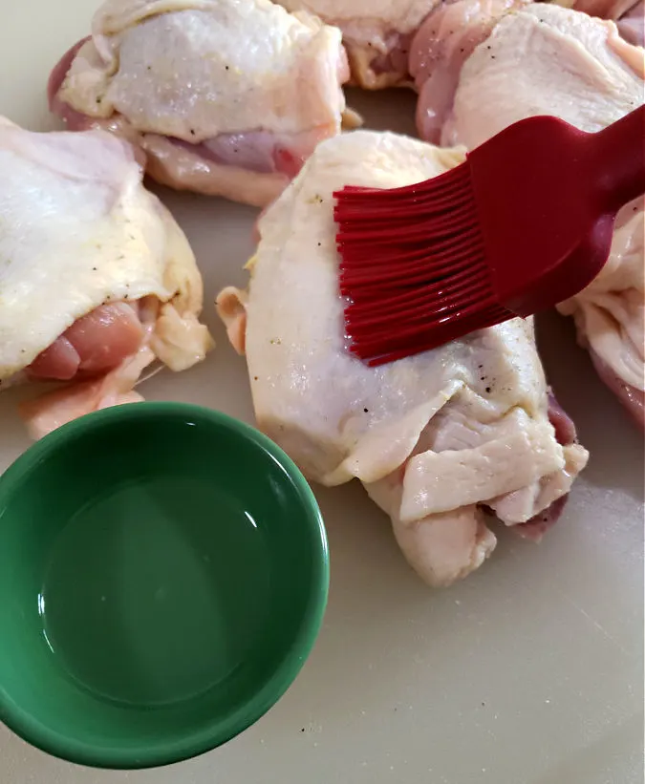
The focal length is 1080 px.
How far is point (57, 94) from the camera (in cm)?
34.8
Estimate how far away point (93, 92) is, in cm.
33.9
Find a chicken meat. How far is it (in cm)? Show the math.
Location: (400, 406)
Edges: (274, 203), (526, 536)
Span in pixels = √((526 − 274)² + (536 − 203)²) = 418 px
Real span ≈ 11.2 cm
Distance = focal length × real span / span in pixels = 1080 × 11.2 / 418 = 28.9 cm
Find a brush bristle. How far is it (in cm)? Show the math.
Location: (413, 266)
Edges: (407, 354), (420, 182)
Span in pixels = √((420 − 407)² + (354 − 182)²) = 172 px
Real span ≈ 4.5 cm
Distance = focal length × real span / span in pixels = 1080 × 4.5 / 172 = 28.3 cm
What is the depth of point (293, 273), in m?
0.300
